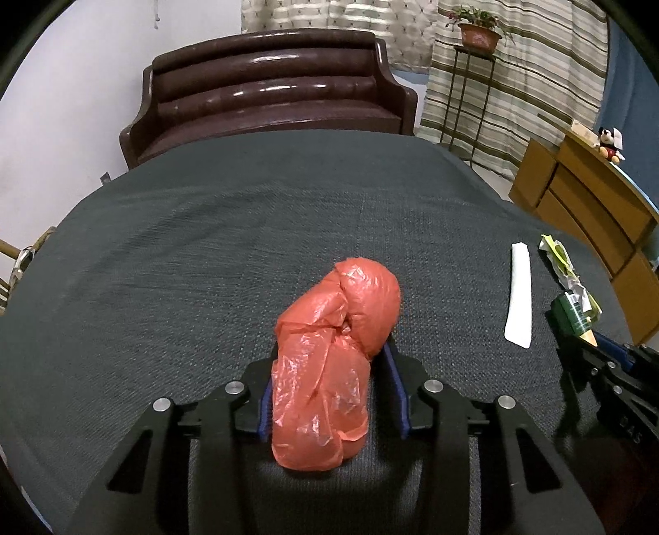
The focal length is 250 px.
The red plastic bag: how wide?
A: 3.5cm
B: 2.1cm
A: 3.5cm
